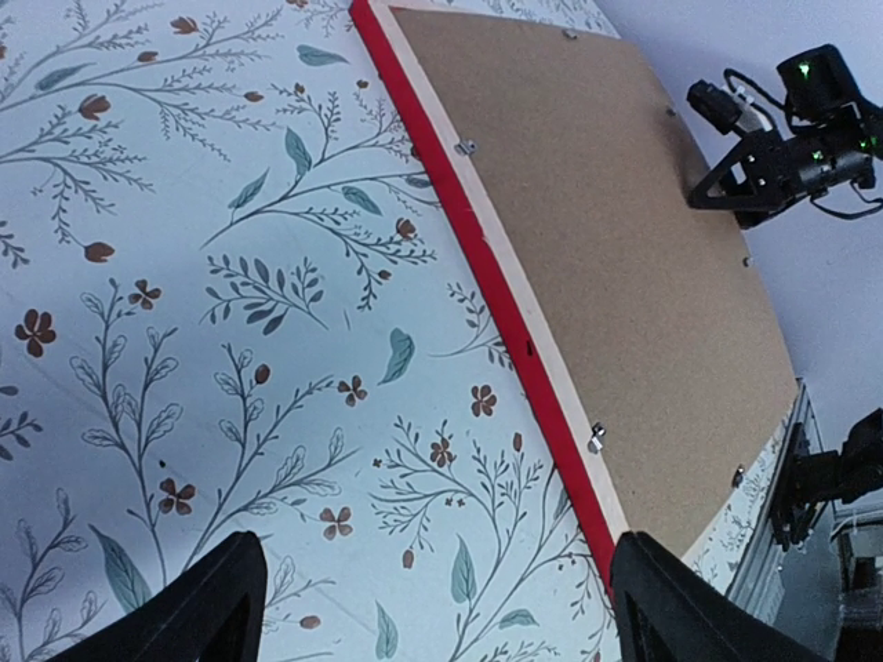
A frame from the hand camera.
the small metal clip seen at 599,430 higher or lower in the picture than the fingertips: higher
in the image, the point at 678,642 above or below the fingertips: below
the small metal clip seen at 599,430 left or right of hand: right
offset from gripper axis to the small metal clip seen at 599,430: right by 87 mm, then down by 69 mm
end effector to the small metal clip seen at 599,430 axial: 131 mm
